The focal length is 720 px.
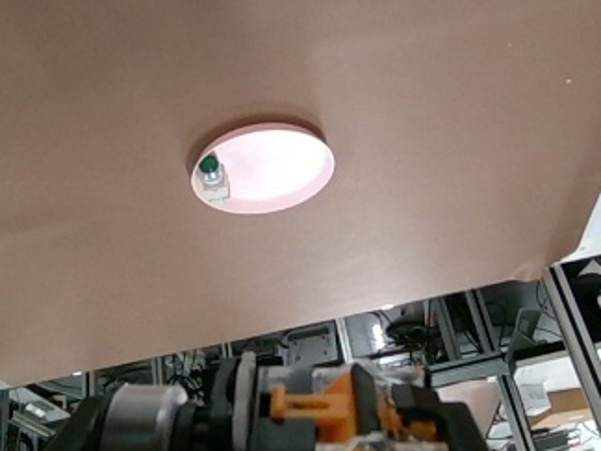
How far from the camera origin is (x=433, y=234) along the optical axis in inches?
47.24

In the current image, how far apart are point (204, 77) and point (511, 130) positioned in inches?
17.23

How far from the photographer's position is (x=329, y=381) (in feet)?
0.478

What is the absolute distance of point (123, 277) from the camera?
1.125m

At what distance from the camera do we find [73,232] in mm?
992

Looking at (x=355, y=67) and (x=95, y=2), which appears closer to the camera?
(x=95, y=2)

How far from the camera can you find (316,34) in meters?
0.746

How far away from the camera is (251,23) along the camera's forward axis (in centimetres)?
71.6

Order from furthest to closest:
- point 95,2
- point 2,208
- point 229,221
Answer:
1. point 229,221
2. point 2,208
3. point 95,2

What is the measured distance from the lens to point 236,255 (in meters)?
1.132

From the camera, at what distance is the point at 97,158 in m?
0.859

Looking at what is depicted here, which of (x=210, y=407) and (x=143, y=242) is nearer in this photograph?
(x=210, y=407)

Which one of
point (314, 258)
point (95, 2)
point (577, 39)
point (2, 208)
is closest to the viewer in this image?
point (95, 2)

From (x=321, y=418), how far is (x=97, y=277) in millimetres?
1024

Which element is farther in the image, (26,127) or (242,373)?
(26,127)

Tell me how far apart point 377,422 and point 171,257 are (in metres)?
0.988

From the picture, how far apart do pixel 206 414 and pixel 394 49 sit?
698mm

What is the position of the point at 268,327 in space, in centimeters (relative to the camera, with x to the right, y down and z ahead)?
(-6.2, 19.6, 141.3)

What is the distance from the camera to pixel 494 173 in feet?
3.479

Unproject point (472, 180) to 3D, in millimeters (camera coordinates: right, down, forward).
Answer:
(257, -67, 1070)

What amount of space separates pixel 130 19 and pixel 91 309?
0.638 m

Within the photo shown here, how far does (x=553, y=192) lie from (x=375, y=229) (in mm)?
295

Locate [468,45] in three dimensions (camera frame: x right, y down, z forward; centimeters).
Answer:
(19.2, -20.5, 80.3)
